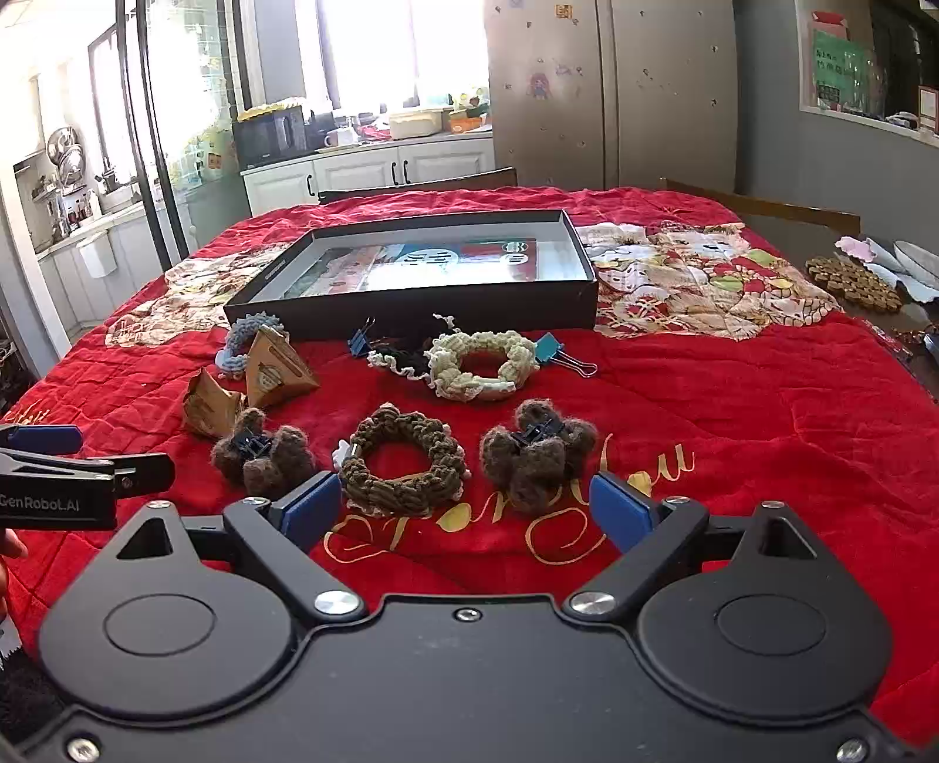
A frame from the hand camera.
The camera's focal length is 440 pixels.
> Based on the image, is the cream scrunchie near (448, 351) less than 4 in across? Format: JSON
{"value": true}
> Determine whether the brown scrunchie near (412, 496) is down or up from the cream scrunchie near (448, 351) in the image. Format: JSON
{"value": "down"}
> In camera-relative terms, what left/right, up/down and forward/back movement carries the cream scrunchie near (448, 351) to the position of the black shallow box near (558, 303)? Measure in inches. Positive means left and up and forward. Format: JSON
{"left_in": -3.2, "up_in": 1.5, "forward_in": 1.7}
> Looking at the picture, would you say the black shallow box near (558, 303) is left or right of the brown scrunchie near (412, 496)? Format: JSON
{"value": "right"}
